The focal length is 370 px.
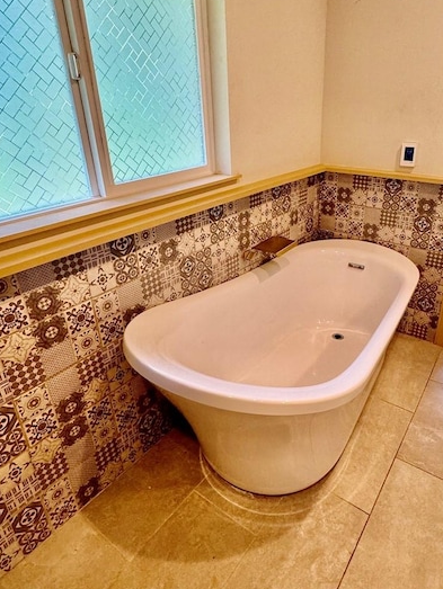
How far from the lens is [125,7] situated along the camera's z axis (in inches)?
47.8

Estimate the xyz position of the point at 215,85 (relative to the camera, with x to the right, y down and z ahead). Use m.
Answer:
(-0.02, -0.88, 1.49)

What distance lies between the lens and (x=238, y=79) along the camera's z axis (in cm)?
149

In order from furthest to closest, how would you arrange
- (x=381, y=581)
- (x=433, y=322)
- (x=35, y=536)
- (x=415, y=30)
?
(x=433, y=322), (x=415, y=30), (x=35, y=536), (x=381, y=581)

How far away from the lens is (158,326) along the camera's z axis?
1383 millimetres

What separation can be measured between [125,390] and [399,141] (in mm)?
1806

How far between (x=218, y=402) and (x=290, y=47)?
1657 mm

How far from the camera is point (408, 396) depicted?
177 centimetres

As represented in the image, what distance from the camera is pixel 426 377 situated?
6.14ft

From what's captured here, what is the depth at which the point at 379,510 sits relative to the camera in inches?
52.0

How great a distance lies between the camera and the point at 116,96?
50.4 inches

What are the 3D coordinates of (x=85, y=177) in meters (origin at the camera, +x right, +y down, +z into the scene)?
(-0.45, -0.41, 1.30)

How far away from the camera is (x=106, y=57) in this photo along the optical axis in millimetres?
1214

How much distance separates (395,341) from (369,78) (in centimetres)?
152

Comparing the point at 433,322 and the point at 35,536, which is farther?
the point at 433,322

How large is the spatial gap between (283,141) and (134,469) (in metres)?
1.64

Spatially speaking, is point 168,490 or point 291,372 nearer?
point 168,490

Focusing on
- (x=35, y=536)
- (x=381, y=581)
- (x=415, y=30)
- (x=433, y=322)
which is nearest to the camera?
(x=381, y=581)

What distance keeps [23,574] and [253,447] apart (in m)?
0.80

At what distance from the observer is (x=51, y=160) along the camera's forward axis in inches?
47.5

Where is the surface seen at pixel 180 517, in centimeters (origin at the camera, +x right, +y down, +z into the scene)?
(-13, 77, 139)

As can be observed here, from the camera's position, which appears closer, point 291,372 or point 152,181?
point 152,181

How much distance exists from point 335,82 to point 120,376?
74.0 inches
